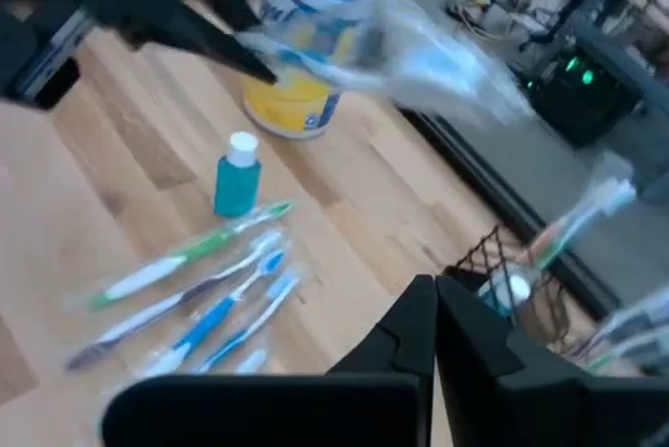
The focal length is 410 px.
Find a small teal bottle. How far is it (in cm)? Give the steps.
Location: (239, 165)
Endpoints: (218, 172), (259, 176)
Span in the image = √((259 − 218)² + (176 − 172)²) = 41 px
Physical span ≈ 3.4 cm
Distance = focal length × physical span / span in the image = 410 × 3.4 / 41 = 34.0 cm
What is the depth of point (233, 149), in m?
0.333
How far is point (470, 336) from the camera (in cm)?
7.1
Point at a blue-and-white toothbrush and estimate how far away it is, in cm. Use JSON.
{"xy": [282, 288], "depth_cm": 36.4}
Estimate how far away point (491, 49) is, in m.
3.103
